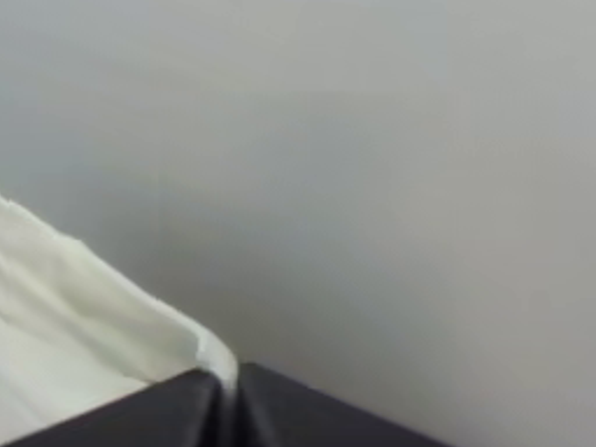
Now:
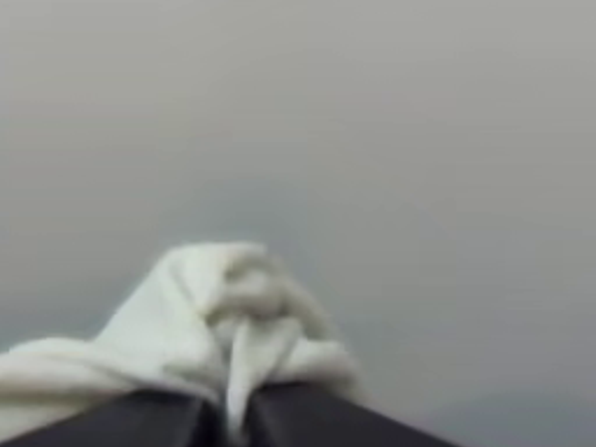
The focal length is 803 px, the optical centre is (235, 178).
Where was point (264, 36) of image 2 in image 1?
[568, 190]
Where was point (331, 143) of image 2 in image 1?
out of view
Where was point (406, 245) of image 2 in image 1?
out of view
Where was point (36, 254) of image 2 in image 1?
[303, 338]
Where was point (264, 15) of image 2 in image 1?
[573, 172]
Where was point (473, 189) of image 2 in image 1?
out of view
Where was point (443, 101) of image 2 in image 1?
out of view
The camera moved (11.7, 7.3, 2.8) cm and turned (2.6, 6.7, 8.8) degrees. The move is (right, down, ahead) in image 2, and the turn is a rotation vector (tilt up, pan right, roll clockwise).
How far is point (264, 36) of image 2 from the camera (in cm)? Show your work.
Same point in image 1: (568, 190)
Lens distortion: too large to triangulate
Depth ≈ 39.7 cm
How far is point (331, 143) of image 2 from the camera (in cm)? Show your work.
Same point in image 1: out of view, so can't triangulate
Depth ≈ 41.8 cm
